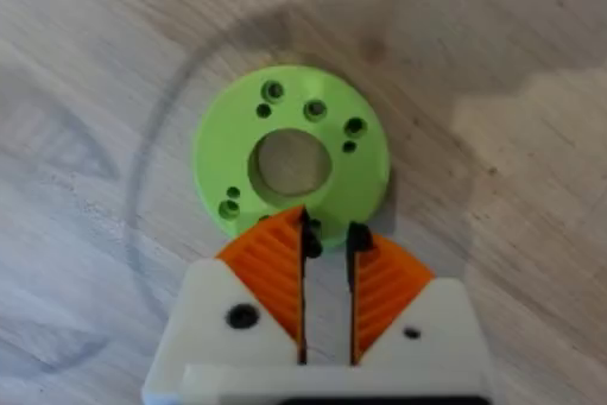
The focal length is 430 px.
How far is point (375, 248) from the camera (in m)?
0.178
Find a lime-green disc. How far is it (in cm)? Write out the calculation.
Location: (288, 96)
Endpoints: (195, 142), (389, 165)
Apparent size = √((389 - 195)² + (165 - 142)²) = 195 px
Actual size ≈ 8.6 cm
Distance = focal length × actual size / apparent size = 430 × 8.6 / 195 = 19.0 cm
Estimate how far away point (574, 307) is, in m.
0.234
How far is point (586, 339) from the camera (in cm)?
24.1
